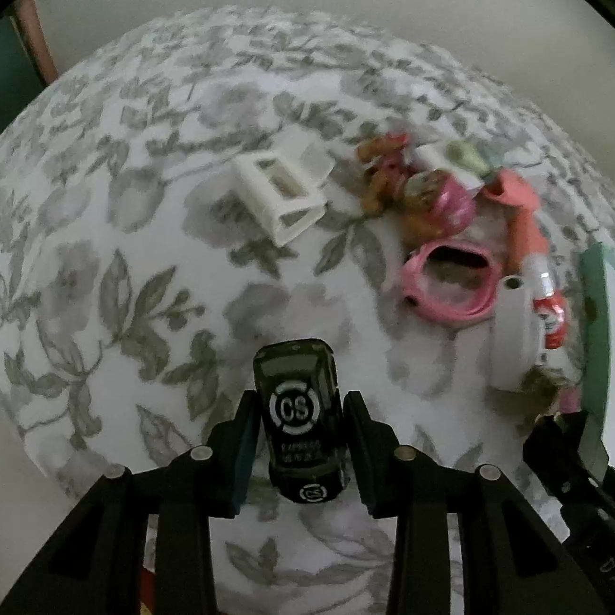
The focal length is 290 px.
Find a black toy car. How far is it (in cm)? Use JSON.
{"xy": [296, 376], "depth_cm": 10.2}
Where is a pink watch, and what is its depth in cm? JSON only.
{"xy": [478, 261], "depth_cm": 15.2}
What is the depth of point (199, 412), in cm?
13.6
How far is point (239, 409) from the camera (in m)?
0.103
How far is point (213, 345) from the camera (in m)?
0.144
